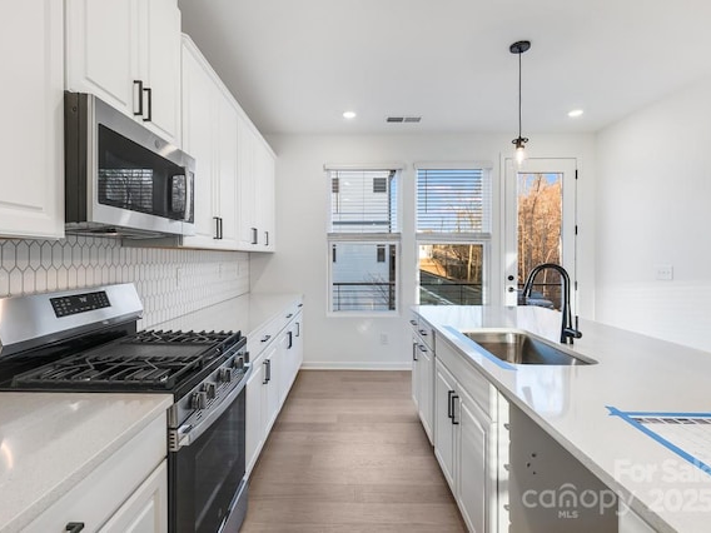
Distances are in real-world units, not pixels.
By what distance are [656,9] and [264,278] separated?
387 centimetres

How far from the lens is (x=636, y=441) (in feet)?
2.81

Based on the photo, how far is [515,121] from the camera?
13.5 feet

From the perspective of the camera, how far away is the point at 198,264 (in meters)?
2.90

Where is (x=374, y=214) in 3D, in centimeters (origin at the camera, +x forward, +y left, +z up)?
(456, -22, 61)

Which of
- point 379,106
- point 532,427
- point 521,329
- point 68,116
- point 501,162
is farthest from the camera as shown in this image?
point 501,162

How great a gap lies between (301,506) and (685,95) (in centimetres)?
431

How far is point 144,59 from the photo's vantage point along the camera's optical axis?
151cm

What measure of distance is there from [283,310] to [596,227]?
374cm

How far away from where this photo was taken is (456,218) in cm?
454

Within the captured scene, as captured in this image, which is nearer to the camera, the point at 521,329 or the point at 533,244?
the point at 521,329

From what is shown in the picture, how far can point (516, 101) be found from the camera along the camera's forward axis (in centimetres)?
359

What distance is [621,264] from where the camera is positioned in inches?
164

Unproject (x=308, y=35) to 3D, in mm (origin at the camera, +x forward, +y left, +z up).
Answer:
(2511, 308, 1503)

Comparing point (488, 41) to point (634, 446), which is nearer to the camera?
point (634, 446)

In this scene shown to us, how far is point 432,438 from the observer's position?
2490 mm

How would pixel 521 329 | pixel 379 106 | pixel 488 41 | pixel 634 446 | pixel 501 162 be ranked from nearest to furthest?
1. pixel 634 446
2. pixel 521 329
3. pixel 488 41
4. pixel 379 106
5. pixel 501 162

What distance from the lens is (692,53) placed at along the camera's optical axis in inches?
111

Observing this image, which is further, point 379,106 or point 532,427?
point 379,106

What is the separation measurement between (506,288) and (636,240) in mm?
1305

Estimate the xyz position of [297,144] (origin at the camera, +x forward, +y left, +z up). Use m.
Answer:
(4.44, 0.67, 1.41)

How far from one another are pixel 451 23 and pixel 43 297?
2.55 m

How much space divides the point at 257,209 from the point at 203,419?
7.88 ft
